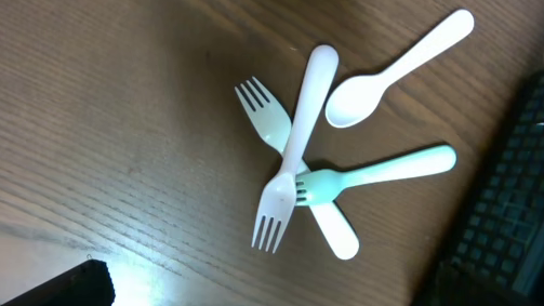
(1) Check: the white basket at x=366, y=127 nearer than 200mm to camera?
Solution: white basket not visible
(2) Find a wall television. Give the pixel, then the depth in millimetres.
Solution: not in this picture
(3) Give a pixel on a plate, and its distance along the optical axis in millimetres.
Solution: not visible
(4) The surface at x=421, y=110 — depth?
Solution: 296mm
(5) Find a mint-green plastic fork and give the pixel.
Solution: x=387, y=169
